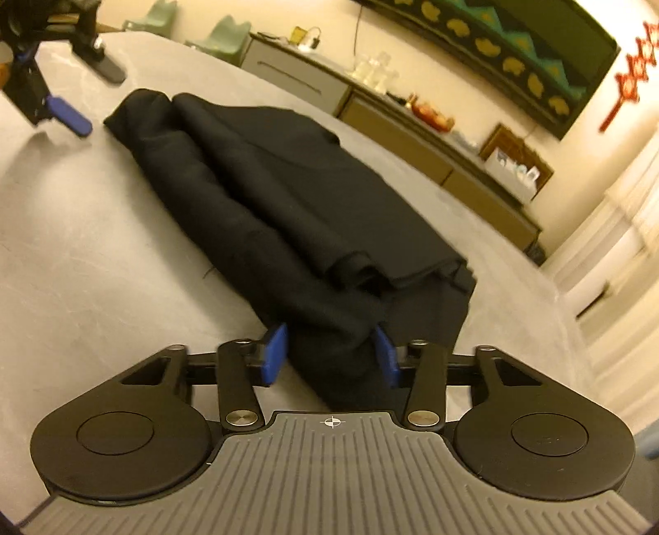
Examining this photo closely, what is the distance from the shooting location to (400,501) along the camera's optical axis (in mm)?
42

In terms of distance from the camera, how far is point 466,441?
5.2 centimetres

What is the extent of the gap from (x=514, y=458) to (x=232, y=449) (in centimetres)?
5.8

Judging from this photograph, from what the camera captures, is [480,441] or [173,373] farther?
[173,373]

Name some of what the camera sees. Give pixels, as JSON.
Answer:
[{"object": "grey bed", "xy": [82, 247]}, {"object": "black garment", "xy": [288, 197]}]

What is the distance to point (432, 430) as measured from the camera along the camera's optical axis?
56mm

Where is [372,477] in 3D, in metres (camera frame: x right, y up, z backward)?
(0.007, -0.040, -0.047)

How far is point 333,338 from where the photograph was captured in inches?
5.54

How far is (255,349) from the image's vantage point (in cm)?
9.6

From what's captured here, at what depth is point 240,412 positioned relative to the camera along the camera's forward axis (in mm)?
62

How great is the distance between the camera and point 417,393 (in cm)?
7.0

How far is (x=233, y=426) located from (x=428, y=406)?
1.73 inches

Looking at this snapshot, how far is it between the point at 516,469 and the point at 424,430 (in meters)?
0.022

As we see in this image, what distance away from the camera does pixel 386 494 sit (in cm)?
4.3

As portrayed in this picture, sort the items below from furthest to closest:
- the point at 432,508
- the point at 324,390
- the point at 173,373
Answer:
the point at 324,390
the point at 173,373
the point at 432,508

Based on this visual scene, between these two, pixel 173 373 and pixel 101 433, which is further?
pixel 173 373

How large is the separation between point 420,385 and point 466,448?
0.077 feet

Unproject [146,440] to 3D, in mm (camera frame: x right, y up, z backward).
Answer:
(-41, -38, -49)
